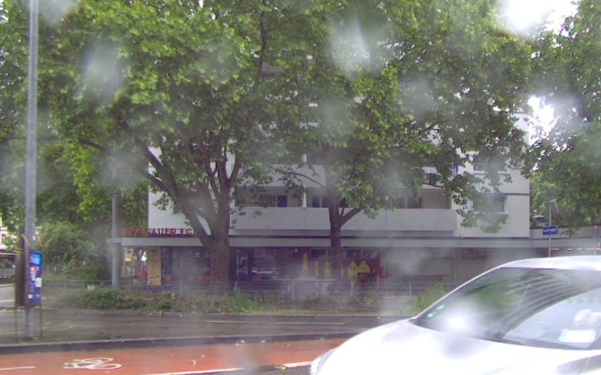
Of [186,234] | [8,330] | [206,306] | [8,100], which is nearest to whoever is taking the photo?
[8,330]

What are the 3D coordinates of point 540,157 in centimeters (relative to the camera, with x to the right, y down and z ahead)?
(1145, -134, 2819)

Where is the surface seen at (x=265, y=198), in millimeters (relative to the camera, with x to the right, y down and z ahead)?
(-2107, 652, 35008)

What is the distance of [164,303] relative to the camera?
64.5 feet

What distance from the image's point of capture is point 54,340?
972 cm

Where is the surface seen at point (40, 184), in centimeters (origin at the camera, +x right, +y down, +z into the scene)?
(-1956, -18, 4433)

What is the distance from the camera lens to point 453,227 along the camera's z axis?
4021cm

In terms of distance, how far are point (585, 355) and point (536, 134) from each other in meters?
33.6

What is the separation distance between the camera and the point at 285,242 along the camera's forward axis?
122 ft

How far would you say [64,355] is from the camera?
361 inches

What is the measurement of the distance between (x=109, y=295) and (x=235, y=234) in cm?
1696

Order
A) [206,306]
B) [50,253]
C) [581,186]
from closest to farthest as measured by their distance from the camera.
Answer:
[206,306] < [581,186] < [50,253]

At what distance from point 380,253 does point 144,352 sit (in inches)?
1216

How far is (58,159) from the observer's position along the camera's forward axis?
4751 centimetres

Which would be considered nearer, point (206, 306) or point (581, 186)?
point (206, 306)

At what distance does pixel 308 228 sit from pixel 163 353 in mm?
30008

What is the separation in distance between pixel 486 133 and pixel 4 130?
70.8 ft

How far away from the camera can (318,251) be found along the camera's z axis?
39330mm

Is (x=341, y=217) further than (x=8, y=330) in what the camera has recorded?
Yes

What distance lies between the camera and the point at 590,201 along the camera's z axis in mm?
32977

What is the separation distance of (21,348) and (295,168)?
100ft

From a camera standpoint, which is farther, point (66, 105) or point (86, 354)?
point (66, 105)

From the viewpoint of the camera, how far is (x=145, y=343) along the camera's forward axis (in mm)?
10218
